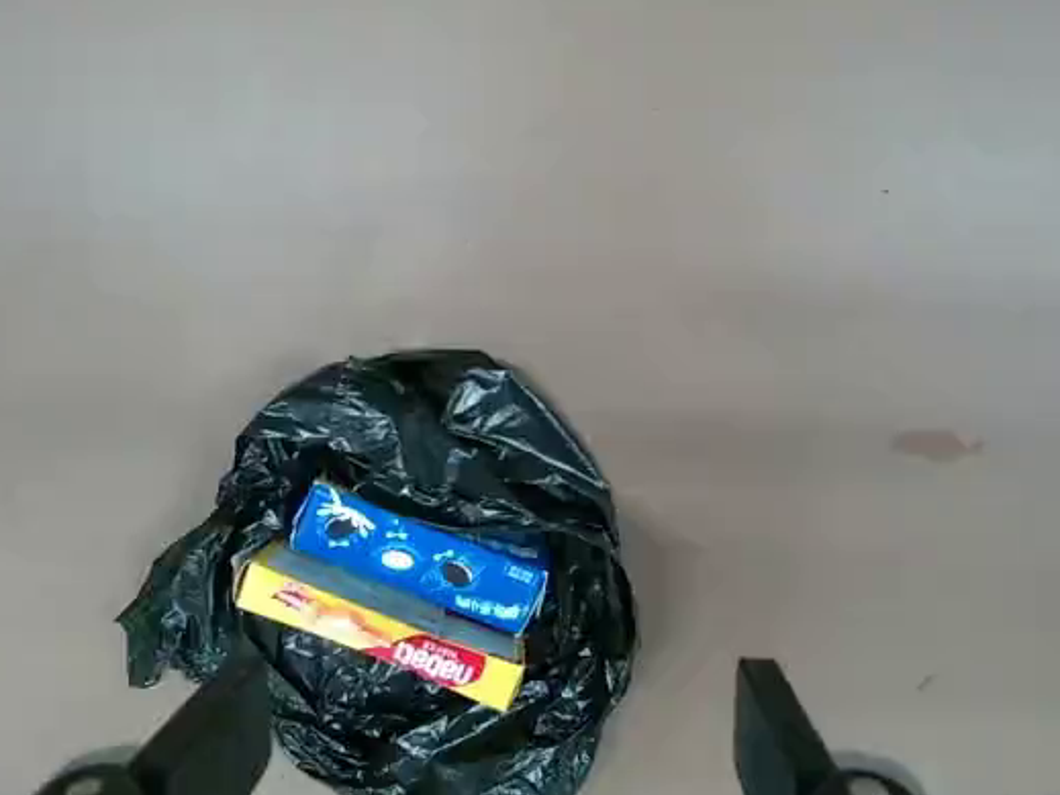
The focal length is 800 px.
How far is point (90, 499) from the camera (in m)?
0.607
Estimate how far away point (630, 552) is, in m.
0.622
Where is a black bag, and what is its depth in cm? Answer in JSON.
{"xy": [444, 438], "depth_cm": 49.9}
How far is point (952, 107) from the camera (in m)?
0.544
